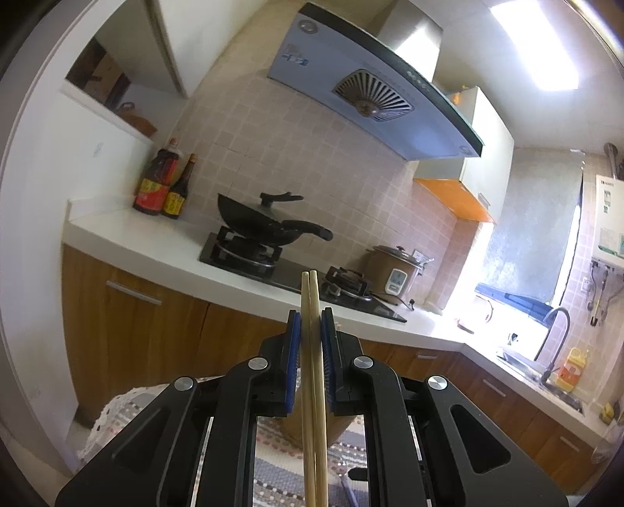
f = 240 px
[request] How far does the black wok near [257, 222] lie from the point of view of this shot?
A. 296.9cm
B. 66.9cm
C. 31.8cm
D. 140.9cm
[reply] B
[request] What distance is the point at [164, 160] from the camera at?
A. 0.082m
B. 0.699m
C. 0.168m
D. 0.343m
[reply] B
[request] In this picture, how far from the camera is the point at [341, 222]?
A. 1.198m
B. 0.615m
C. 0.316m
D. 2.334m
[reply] A
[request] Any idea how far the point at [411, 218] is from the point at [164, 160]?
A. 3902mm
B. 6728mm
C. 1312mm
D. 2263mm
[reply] C
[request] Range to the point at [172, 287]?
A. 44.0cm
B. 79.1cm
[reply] A
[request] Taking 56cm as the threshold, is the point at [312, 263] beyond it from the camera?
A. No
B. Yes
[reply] B
